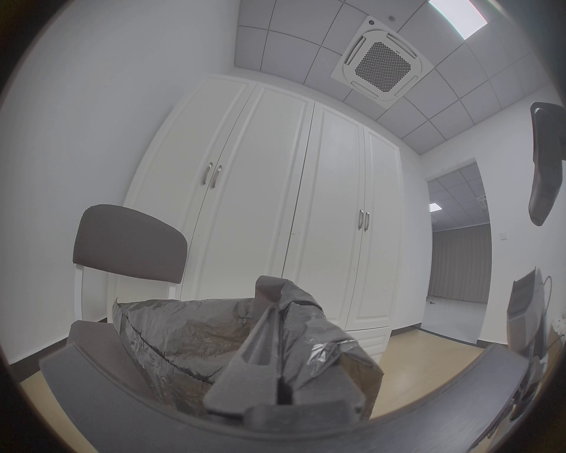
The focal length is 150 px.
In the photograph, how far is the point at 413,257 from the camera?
163.1 centimetres

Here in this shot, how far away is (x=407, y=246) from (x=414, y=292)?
670 millimetres

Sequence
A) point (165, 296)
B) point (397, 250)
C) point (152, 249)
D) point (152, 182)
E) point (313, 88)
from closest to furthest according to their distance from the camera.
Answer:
point (152, 249) < point (165, 296) < point (152, 182) < point (397, 250) < point (313, 88)

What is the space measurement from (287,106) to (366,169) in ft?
2.02

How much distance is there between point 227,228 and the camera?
1.991ft

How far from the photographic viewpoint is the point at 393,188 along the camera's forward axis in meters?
0.89

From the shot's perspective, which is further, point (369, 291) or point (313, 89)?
point (313, 89)

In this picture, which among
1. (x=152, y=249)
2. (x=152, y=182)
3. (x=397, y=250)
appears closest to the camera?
(x=152, y=249)

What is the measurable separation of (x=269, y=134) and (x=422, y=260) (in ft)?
8.18

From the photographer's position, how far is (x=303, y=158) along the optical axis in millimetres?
737

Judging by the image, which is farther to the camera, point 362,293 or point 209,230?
point 362,293

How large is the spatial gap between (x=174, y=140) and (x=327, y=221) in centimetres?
85.5

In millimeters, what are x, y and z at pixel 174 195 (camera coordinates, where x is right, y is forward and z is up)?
(-469, 565, 136)

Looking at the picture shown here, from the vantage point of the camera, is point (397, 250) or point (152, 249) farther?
point (397, 250)

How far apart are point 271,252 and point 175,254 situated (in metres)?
0.38

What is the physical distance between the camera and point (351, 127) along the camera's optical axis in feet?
2.85

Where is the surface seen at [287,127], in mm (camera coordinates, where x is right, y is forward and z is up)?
(24, 744, 545)

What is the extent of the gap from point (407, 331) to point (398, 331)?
25.7 centimetres

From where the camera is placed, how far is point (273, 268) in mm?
631

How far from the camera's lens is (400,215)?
878mm

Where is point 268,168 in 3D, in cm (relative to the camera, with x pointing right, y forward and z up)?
(-6.9, 68.4, 27.6)

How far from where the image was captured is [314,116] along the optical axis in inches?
31.66

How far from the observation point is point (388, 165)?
0.91 metres
